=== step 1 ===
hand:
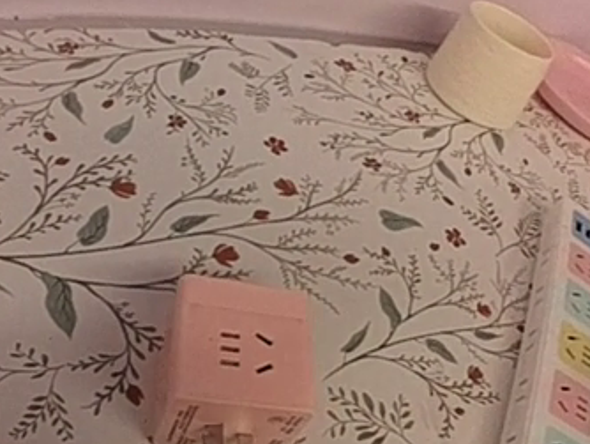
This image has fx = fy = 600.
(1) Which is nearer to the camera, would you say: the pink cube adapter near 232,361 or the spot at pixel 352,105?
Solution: The pink cube adapter near 232,361
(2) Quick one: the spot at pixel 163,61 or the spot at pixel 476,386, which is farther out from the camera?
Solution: The spot at pixel 163,61
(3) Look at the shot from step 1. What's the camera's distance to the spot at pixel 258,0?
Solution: 0.528 m
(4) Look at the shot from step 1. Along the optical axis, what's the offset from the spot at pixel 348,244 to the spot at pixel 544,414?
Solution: -0.077 m
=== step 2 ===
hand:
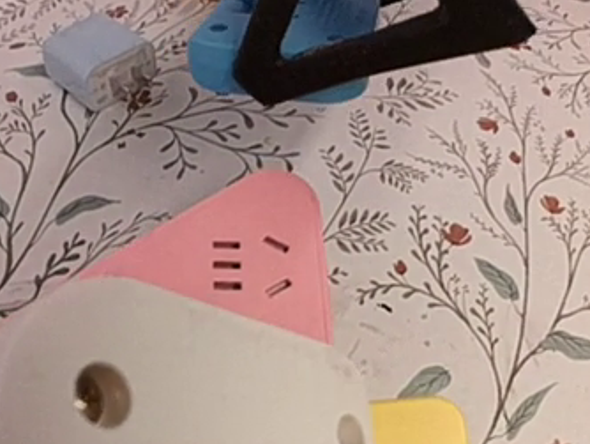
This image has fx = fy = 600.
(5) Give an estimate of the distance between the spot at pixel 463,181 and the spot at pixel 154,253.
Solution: 0.158 m
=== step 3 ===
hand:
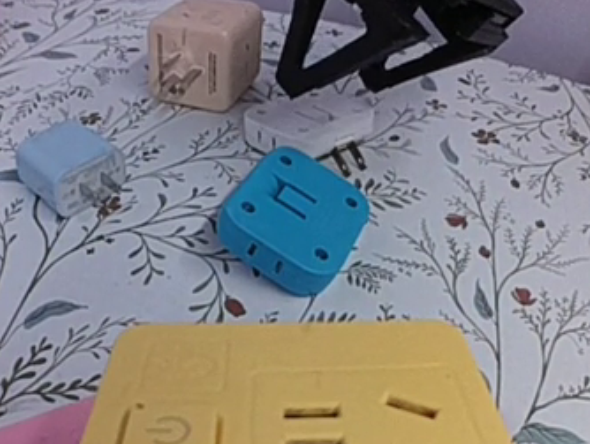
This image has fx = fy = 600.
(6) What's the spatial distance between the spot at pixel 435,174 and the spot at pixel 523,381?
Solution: 0.143 m
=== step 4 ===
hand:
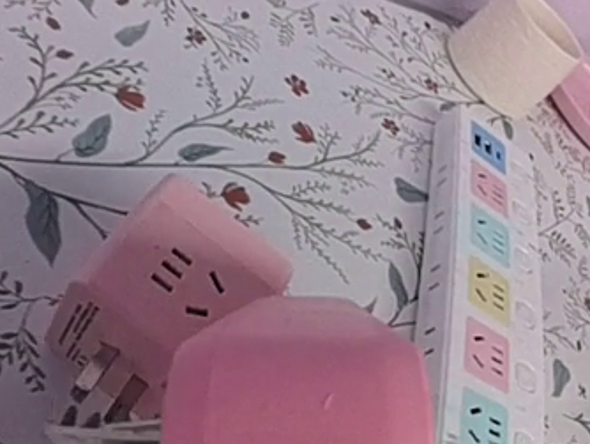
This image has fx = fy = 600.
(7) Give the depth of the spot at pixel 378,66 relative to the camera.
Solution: 0.440 m
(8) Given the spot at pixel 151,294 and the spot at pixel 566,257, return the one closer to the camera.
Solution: The spot at pixel 151,294
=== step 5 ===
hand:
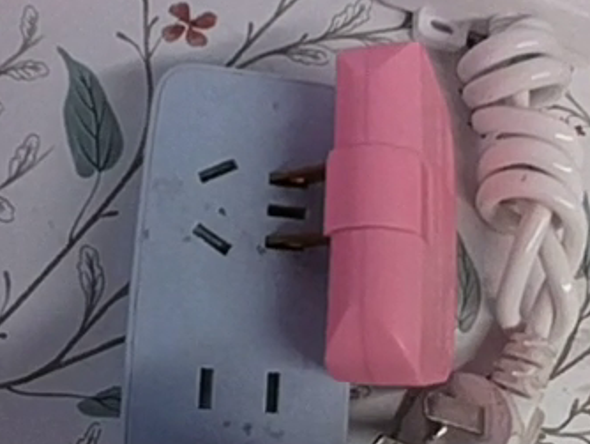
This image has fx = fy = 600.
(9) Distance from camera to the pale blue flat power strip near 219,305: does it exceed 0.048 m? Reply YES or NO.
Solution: YES
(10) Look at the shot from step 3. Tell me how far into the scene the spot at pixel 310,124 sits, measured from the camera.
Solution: 0.355 m
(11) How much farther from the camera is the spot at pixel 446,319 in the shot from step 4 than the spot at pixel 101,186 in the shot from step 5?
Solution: 0.156 m
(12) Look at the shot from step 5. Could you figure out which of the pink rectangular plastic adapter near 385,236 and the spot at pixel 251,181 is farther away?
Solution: The spot at pixel 251,181
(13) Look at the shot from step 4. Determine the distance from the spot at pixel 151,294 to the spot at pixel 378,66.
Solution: 0.313 m
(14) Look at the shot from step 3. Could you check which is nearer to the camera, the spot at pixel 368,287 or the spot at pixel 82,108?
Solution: The spot at pixel 368,287
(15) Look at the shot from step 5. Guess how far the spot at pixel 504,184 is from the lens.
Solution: 0.138 m
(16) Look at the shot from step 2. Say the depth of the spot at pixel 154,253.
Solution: 0.163 m
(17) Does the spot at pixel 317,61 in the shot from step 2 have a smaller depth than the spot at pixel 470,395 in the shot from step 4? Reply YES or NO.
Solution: YES
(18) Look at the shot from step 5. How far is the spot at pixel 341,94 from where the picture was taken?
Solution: 0.107 m
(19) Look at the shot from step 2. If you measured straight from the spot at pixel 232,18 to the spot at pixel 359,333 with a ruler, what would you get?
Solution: 0.116 m
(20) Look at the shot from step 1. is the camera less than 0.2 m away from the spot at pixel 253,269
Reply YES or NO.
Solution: NO
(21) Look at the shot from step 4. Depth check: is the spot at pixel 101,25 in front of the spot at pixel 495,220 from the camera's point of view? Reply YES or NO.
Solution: YES
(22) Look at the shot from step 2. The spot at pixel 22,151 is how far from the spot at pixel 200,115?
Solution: 0.086 m
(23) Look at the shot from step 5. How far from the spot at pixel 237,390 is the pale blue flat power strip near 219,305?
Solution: 0.016 m
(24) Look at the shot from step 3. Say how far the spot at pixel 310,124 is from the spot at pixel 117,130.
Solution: 0.115 m
